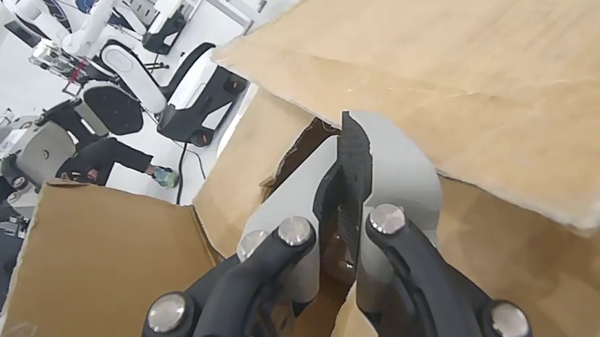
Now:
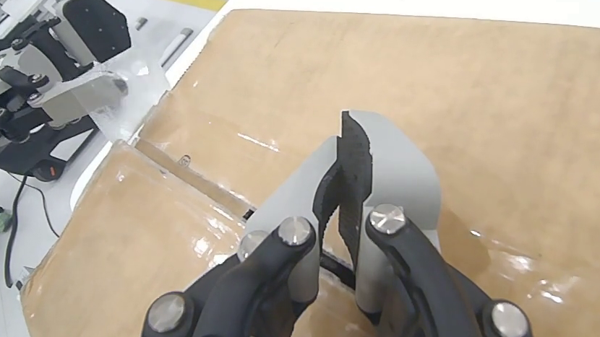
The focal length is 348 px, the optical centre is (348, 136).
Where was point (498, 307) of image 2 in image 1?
on the gripper
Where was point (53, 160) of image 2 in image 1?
[204, 130]
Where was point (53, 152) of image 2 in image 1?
[203, 123]
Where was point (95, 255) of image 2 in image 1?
[225, 182]
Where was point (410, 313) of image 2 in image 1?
on the gripper
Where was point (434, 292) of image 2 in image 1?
on the gripper
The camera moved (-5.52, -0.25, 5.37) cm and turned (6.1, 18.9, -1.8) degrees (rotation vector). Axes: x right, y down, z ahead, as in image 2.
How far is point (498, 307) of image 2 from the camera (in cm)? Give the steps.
In image 1: it moves with the camera, so can't triangulate
Depth ≈ 6.9 cm
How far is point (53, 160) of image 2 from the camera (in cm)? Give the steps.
In image 1: (204, 130)
Lens distortion: too large to triangulate
Depth ≈ 174.8 cm
